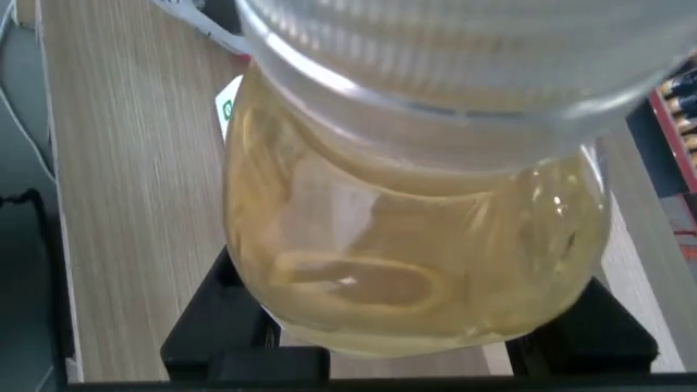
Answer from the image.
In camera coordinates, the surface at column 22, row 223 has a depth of 79 centimeters.
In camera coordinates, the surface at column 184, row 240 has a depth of 32 centimeters.
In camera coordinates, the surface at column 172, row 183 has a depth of 33 centimeters.
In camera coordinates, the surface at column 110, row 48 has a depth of 33 centimeters.
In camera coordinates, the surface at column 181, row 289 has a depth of 31 centimeters.
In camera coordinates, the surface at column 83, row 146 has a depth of 29 centimeters.
